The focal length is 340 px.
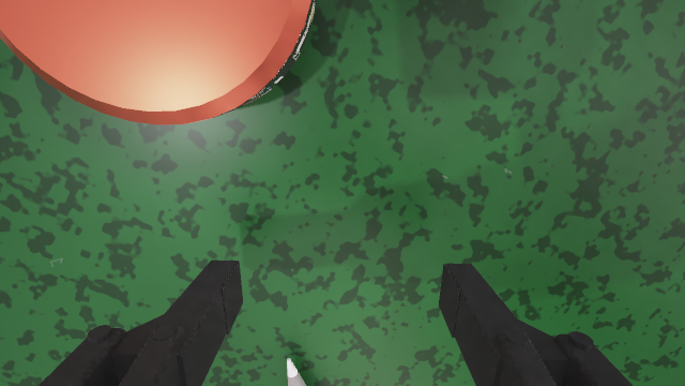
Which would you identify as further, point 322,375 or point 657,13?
point 322,375

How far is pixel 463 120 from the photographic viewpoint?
0.130 m

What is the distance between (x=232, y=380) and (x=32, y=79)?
148 mm

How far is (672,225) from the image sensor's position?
0.152 metres

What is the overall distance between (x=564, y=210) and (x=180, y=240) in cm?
16.4

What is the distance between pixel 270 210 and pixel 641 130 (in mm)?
154

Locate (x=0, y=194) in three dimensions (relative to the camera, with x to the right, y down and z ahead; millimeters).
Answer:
(-130, 1, 128)

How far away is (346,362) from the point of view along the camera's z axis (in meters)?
0.165

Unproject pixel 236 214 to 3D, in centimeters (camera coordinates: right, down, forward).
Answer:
(-4.3, 0.9, 13.7)

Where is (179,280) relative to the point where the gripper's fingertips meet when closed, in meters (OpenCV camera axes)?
(-0.070, 0.006, 0.026)

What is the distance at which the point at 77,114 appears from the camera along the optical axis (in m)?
0.121

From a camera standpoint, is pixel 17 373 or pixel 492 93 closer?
pixel 492 93

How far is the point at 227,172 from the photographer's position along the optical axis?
0.131m

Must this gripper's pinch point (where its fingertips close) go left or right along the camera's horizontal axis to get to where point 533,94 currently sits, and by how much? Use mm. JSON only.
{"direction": "right", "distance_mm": 74}

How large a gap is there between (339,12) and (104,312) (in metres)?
0.157

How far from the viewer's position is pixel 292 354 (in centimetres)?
16.2

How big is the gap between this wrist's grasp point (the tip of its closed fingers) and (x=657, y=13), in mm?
150

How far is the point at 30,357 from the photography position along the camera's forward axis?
0.500 ft

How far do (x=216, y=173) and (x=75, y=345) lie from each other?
0.350ft

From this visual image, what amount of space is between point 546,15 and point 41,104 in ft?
0.596

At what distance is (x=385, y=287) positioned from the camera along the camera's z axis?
6.02 inches

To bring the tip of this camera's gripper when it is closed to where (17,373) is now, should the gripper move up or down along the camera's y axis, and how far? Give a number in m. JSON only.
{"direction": "down", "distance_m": 0.051}

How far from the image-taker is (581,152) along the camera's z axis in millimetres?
138

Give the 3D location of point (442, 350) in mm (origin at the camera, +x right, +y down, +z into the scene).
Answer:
(49, 78, 167)

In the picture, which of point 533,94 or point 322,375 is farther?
point 322,375
